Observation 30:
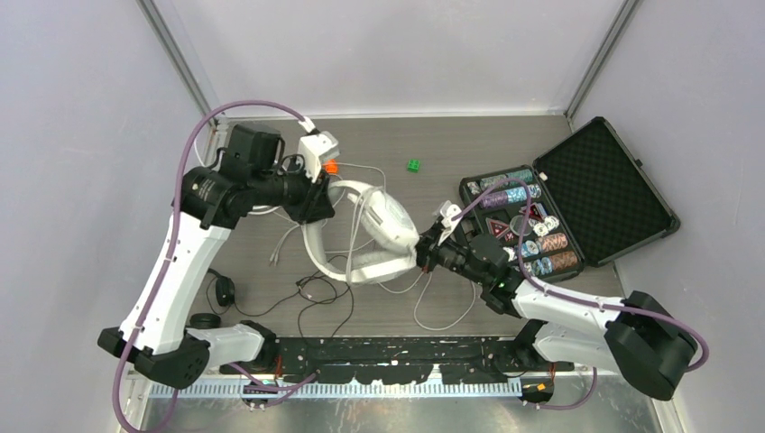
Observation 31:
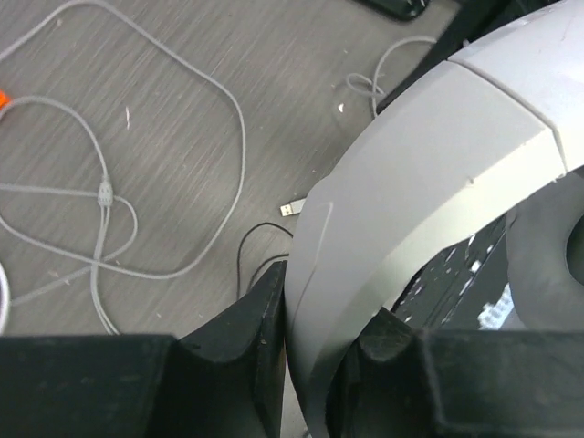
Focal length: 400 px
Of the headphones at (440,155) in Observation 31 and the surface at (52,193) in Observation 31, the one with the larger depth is the surface at (52,193) in Observation 31.
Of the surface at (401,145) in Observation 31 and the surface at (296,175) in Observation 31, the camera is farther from the surface at (296,175) in Observation 31.
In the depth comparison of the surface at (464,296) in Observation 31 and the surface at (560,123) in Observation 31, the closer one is the surface at (560,123) in Observation 31.
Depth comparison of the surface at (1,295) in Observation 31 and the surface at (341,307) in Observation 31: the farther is the surface at (1,295) in Observation 31.
